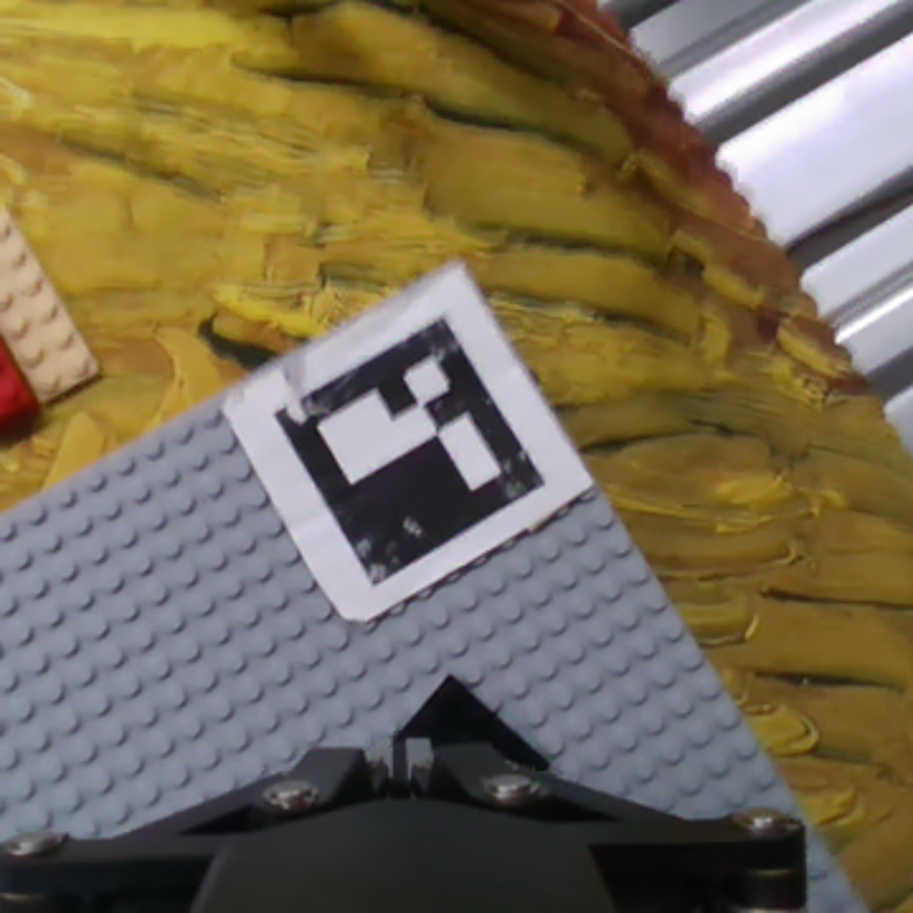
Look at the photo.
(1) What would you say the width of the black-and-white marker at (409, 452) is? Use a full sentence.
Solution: Width-wise, the black-and-white marker at (409, 452) comes in at 7.1 cm.
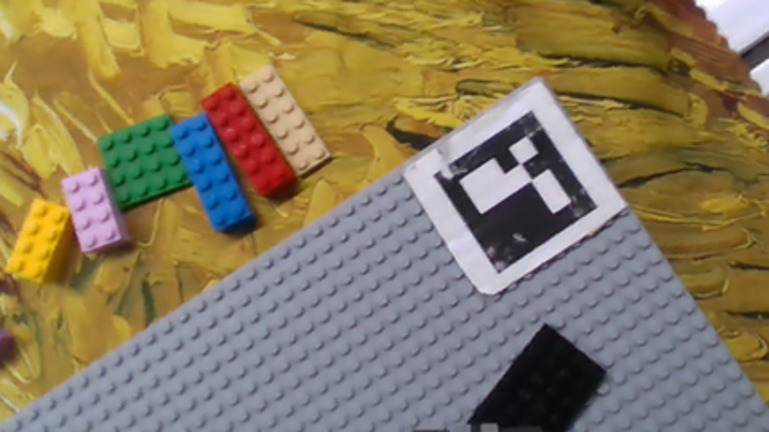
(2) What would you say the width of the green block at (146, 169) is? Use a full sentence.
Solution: Width-wise, the green block at (146, 169) comes in at 2.9 cm.
